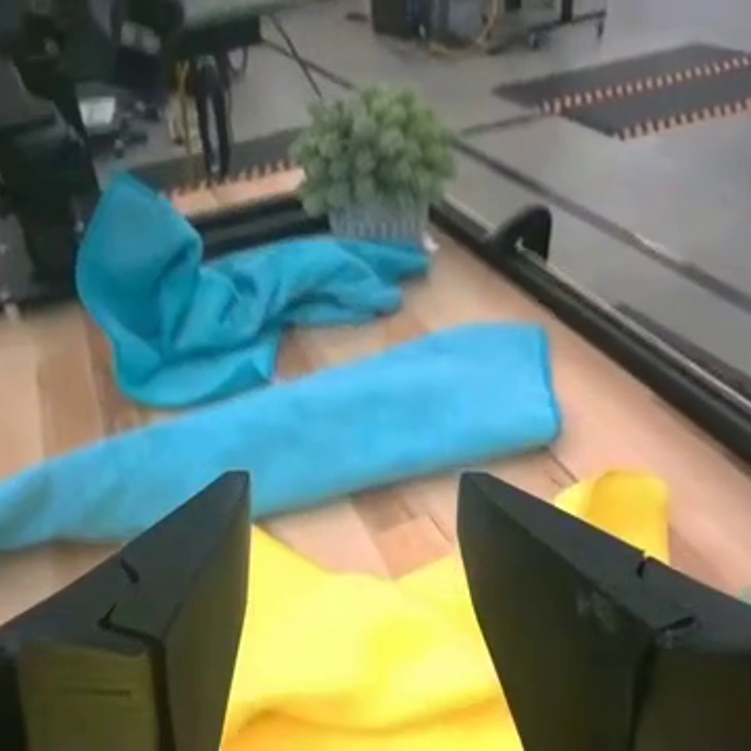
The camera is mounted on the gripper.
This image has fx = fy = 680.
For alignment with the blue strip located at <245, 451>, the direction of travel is left.
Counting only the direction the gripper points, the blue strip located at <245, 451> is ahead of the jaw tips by 0.281 m.
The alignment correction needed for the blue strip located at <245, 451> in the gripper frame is 0.039 m to the left and 0.133 m down.
